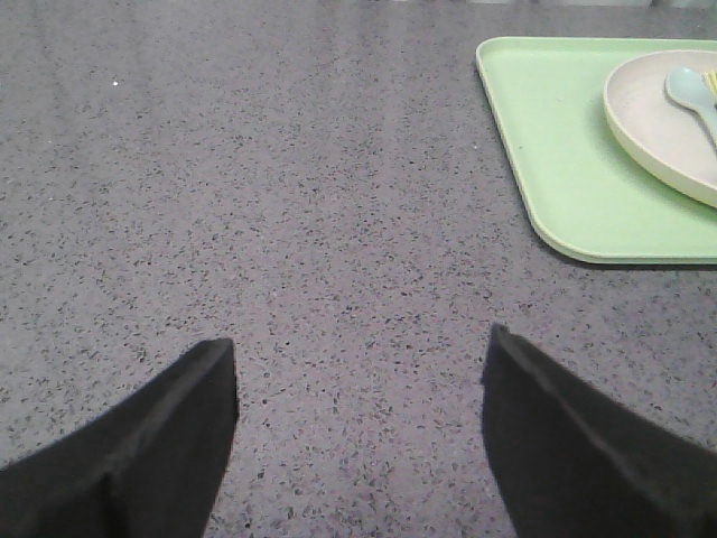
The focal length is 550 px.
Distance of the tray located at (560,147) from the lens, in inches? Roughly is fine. 16
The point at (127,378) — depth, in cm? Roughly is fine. 26
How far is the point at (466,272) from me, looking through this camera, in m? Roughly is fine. 0.31
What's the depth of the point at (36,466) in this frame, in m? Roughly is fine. 0.07
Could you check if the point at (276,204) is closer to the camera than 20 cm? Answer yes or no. no
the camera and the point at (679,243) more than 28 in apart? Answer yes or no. no
